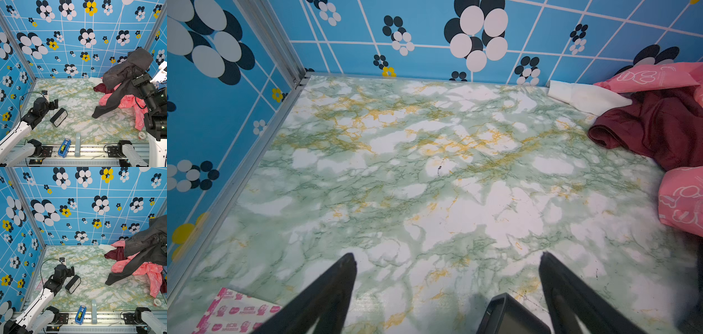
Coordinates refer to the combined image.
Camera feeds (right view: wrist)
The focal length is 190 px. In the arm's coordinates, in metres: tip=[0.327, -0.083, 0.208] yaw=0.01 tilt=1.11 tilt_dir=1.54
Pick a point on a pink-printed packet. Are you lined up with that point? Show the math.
Pink-printed packet: pixel (240, 308)
Going straight down, the gripper lands at: (429, 290)
Gap right in the image: about -0.223 m
Gap up in the image: about -0.015 m
Image right, in the arm's axes = (cos(yaw), sin(yaw)) = (cos(0.01), sin(0.01)) = (1.000, 0.010)
Image up, in the arm's axes = (-sin(yaw), cos(yaw)) = (-0.010, 1.000)
Move = gap right * image right + gap up * image up = -0.223 * (1.000, 0.010) + (-0.015) * (-0.010, 1.000) = (-0.223, -0.017) m
New position = tip + move = (0.327, -0.083) + (-0.223, -0.017) = (0.104, -0.100) m
Length of the move = sqrt((-0.223)^2 + (-0.017)^2) = 0.224 m
Lined up (within 0.02 m)? 0.224 >= 0.02, so no
